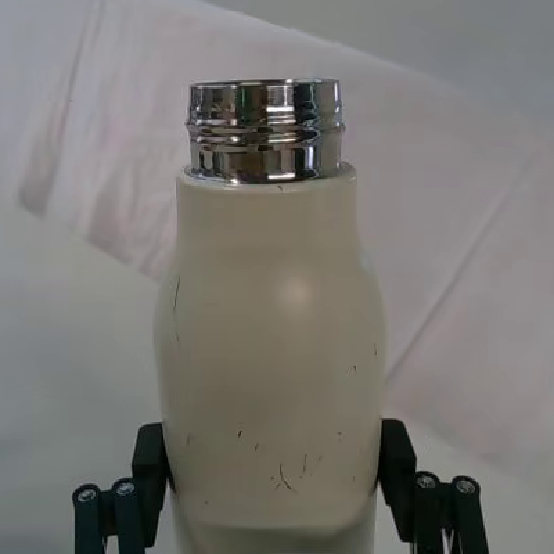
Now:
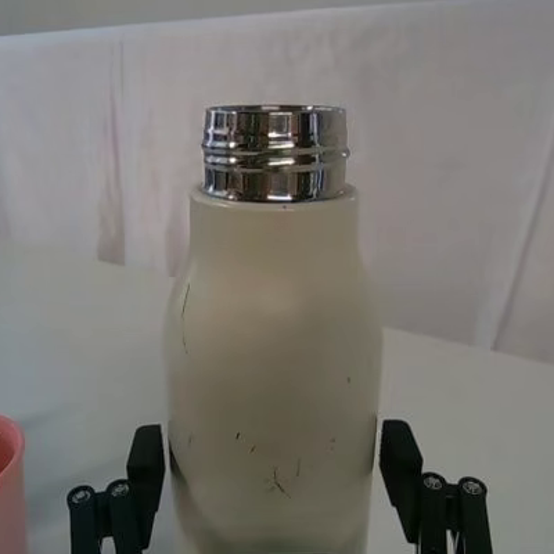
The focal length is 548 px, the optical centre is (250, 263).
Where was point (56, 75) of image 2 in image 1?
out of view
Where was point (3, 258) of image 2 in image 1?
out of view
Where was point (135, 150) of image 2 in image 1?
[89, 104]
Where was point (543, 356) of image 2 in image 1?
[419, 413]
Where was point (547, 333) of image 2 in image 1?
[428, 394]
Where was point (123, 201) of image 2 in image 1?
[62, 151]
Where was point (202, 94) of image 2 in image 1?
[175, 73]
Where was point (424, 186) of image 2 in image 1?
[361, 232]
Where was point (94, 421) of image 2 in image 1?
out of view
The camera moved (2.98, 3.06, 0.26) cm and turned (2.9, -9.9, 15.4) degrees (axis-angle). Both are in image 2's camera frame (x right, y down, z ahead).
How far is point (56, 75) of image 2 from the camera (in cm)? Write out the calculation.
Same point in image 1: out of view, so can't triangulate
Estimated depth ~ 81.0 cm
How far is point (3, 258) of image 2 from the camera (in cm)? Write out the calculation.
Same point in image 1: out of view, so can't triangulate
Estimated depth ~ 81.9 cm
